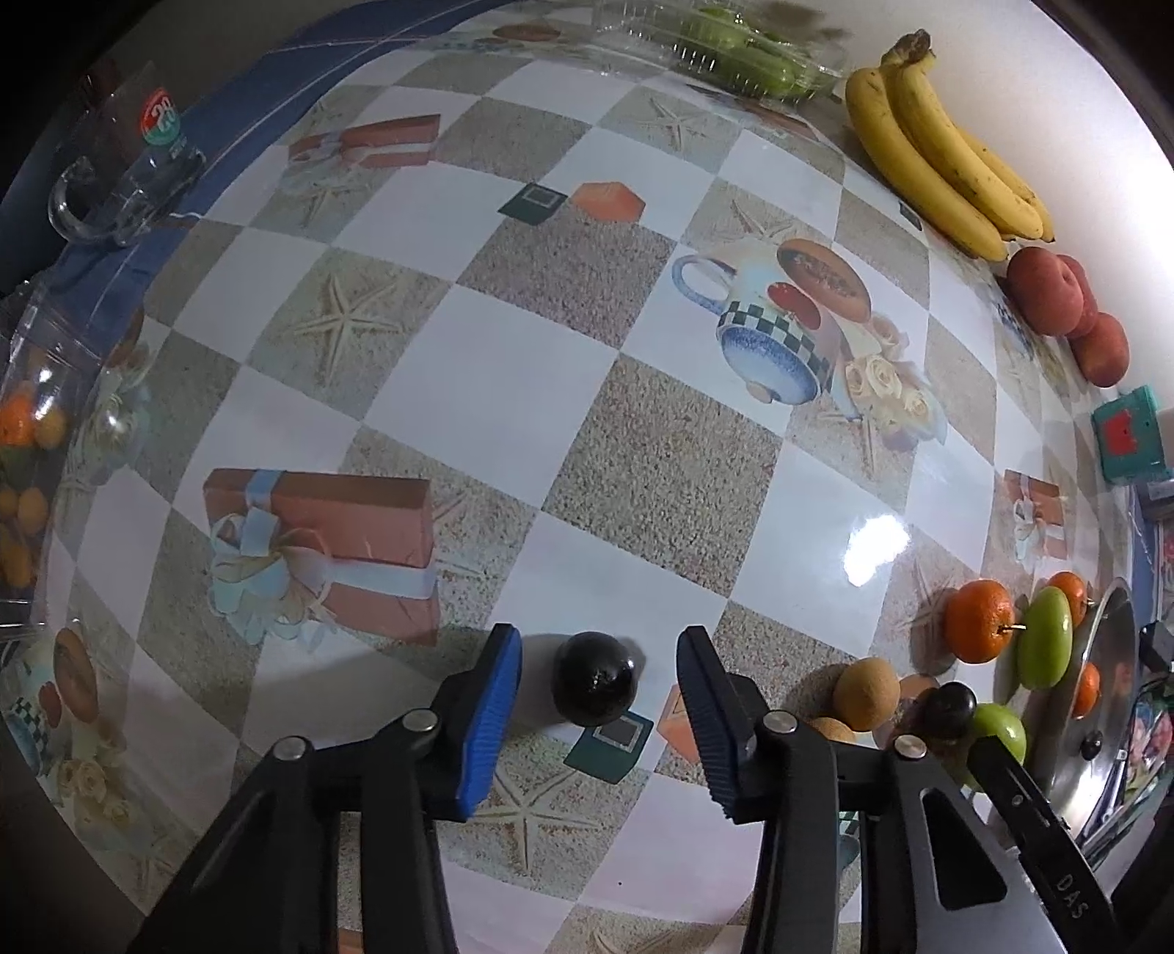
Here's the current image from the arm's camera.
### What's the actual width across the small round black fruit at pixel 593,680? (in centimetres) A rough figure will do. Don't use digits.
Two centimetres

